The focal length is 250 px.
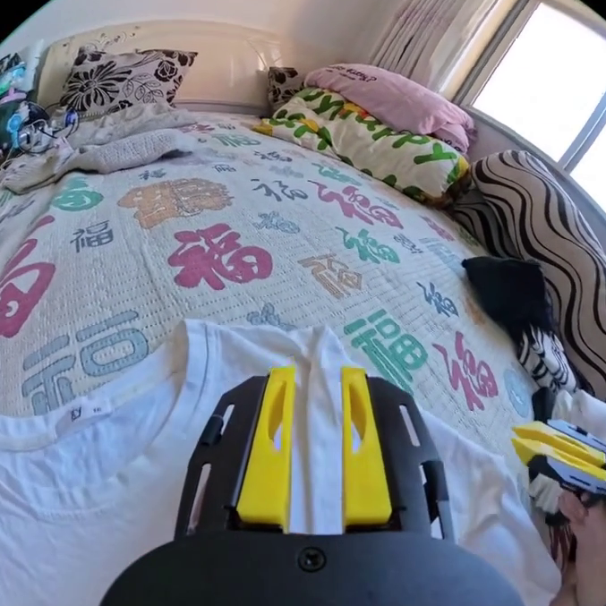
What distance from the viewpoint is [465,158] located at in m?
0.833

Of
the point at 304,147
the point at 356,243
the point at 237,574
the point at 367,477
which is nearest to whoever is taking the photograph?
the point at 237,574

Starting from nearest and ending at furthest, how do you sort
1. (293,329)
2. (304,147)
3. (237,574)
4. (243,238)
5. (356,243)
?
(237,574), (293,329), (243,238), (356,243), (304,147)

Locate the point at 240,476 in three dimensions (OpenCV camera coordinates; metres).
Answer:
(-0.020, 0.050, 0.061)

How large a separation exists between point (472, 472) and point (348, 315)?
21.4cm

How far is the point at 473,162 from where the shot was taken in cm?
80.3

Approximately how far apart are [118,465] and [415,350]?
0.981ft

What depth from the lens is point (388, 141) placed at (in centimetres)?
82.9

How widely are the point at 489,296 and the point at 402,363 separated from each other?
316mm

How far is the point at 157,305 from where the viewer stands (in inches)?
8.48

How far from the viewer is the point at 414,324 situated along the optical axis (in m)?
0.301

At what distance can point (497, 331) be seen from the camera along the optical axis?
0.385 metres

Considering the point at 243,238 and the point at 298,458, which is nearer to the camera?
the point at 298,458

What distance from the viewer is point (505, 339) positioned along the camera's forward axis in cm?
38.0

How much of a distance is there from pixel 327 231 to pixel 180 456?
36.0 centimetres

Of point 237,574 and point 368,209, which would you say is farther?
point 368,209

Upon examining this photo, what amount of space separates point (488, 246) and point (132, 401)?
1.115 meters

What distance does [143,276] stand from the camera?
236 millimetres

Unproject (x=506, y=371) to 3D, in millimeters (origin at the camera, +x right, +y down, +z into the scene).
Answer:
(326, 93, 311)

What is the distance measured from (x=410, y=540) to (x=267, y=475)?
4.4 centimetres

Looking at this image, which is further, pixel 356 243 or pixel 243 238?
pixel 356 243

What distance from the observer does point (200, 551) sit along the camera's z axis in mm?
35

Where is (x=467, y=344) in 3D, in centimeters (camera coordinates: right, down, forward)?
(24.1, 5.0, 31.7)
